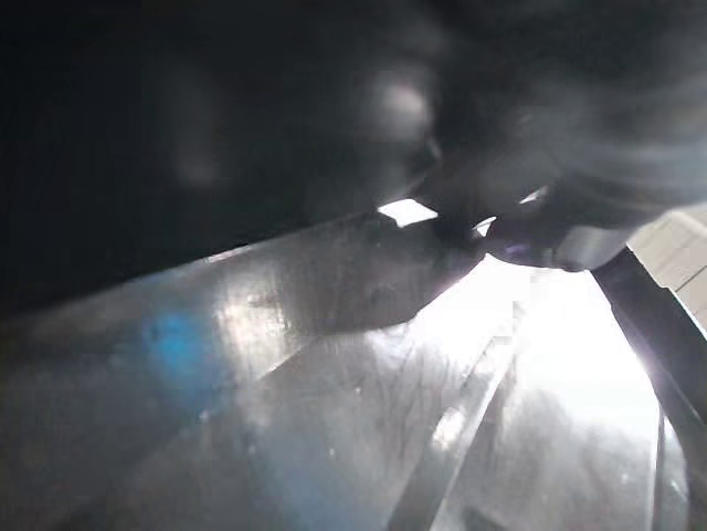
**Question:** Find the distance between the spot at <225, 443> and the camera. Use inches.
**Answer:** 2.4 in

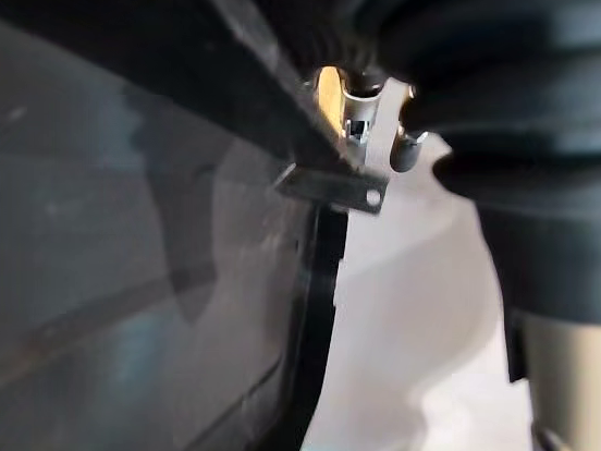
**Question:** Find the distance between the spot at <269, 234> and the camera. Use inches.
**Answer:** 6.4 in

